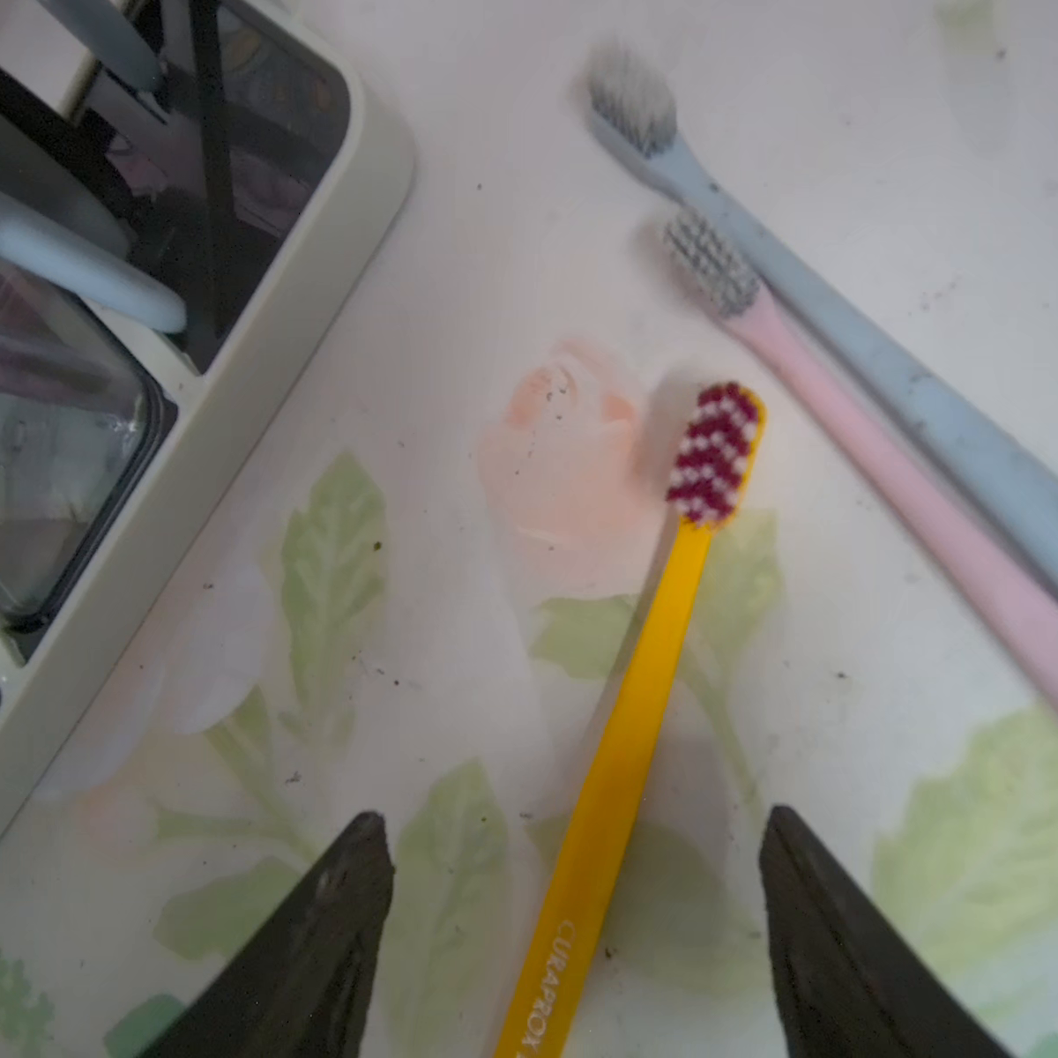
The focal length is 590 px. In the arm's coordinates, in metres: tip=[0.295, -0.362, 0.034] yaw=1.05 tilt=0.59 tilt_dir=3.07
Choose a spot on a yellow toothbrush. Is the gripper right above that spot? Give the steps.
Yellow toothbrush: pixel (631, 724)
Spot straight below the gripper: (606, 803)
Offset right in the picture ≈ 0.005 m
Offset up in the picture ≈ 0.015 m
Picture right, in the arm's axes = (cos(yaw), sin(yaw)) = (cos(1.05), sin(1.05)) = (0.498, 0.867)
Picture up, in the arm's axes = (-sin(yaw), cos(yaw)) = (-0.867, 0.498)
Move = offset right * picture right + offset up * picture up = 0.005 * (0.498, 0.867) + 0.015 * (-0.867, 0.498) = (-0.011, 0.012) m
New position = tip + move = (0.295, -0.362) + (-0.011, 0.012) = (0.284, -0.350) m
Distance to move = sqrt((-0.011)^2 + 0.012^2) = 0.016 m
Lined up (within 0.02 m)? 0.016 < 0.02, so yes
